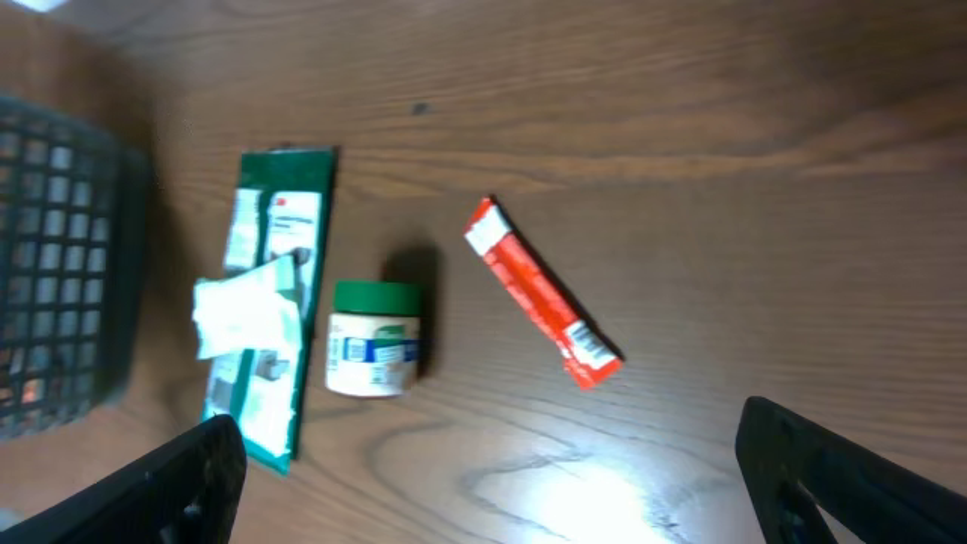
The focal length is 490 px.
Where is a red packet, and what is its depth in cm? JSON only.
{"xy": [593, 363], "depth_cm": 32.3}
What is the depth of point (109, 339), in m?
0.575
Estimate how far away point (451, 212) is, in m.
0.394
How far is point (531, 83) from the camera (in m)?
0.369
